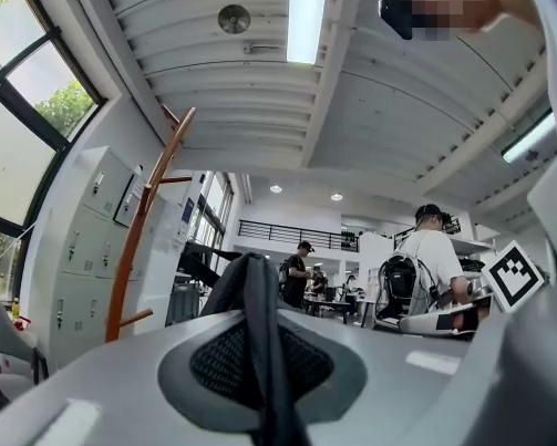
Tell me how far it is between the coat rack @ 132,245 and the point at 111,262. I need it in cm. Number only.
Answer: 112.8
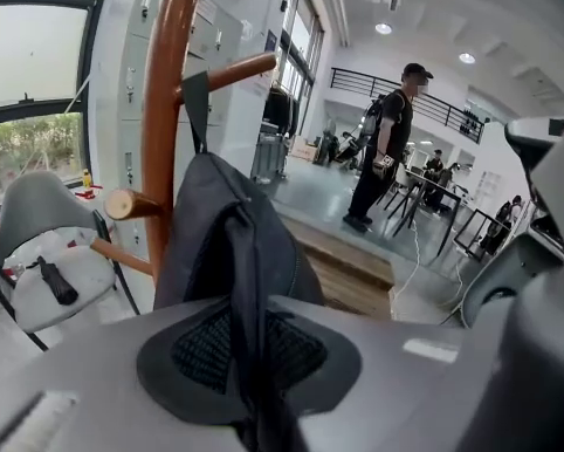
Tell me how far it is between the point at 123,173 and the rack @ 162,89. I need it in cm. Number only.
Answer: 99.4
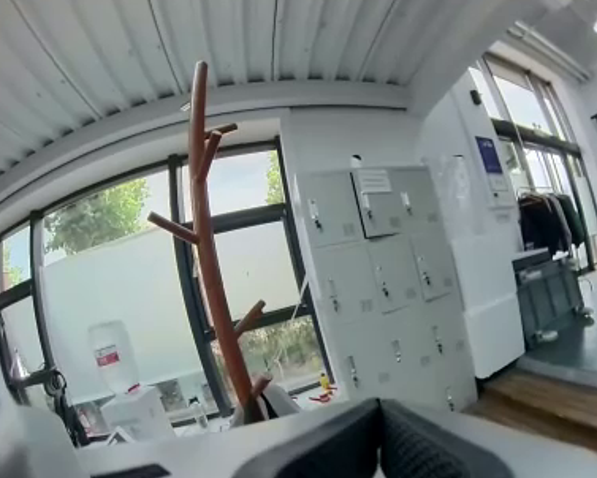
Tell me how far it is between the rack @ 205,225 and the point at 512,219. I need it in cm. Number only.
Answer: 287.0
